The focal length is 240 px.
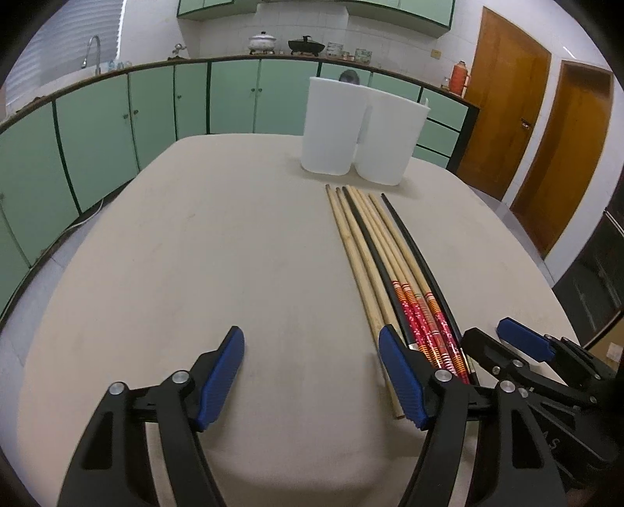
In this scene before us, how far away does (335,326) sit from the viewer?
0.142 metres

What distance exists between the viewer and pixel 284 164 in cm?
30.0

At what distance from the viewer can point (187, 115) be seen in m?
1.415

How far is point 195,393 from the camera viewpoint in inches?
2.70

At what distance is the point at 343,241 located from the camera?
20.0 cm

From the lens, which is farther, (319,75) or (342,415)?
(319,75)

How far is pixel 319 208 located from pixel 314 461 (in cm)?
20.8

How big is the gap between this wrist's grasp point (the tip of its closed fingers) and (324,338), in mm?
12

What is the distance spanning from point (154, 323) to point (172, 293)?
0.024 meters

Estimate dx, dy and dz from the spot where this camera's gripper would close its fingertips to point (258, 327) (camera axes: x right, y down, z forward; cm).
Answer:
(-3.1, 0.1, 0.4)

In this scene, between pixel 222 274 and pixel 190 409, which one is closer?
pixel 190 409

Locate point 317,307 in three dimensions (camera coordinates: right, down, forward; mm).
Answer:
(3, 27, 150)

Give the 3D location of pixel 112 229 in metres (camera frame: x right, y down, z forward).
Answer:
(-0.195, -0.035, 0.171)

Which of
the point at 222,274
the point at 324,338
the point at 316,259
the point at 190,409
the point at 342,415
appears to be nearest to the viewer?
the point at 190,409

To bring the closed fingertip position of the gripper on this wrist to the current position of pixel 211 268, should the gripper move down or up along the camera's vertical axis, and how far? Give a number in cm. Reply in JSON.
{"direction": "up", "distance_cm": 3.3}

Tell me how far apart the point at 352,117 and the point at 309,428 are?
0.950 feet

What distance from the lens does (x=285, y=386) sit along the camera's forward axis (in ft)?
0.367

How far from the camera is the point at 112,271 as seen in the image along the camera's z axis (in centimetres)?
14.0

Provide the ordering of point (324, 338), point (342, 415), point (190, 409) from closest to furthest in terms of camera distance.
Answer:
1. point (190, 409)
2. point (342, 415)
3. point (324, 338)

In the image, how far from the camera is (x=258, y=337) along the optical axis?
0.425 ft

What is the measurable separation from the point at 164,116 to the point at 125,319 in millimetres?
1748

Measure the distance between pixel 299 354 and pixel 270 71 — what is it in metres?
1.957

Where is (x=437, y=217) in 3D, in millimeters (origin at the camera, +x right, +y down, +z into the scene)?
(156, -60, 264)

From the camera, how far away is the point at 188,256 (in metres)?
0.164

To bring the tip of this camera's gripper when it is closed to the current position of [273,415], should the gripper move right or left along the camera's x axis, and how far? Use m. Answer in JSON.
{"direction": "left", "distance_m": 0.019}

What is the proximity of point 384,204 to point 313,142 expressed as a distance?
0.373 feet

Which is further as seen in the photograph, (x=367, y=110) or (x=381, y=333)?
(x=367, y=110)
